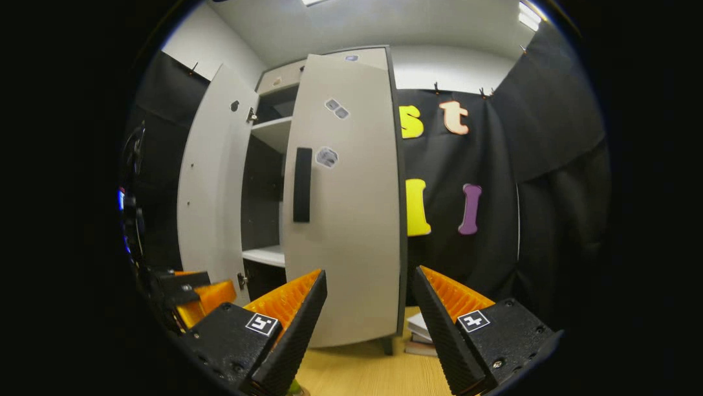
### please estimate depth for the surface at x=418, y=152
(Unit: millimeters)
About 911 mm.

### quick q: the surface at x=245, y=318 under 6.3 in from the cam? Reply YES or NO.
YES

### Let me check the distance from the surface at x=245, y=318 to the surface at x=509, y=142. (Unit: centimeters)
Best guess: 130.1 cm.

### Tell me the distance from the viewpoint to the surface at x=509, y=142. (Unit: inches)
The camera is 31.6 in from the surface at x=509, y=142.

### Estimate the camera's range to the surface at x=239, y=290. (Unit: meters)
Around 0.485 m.

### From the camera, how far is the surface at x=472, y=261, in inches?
I'd say 31.8 in.

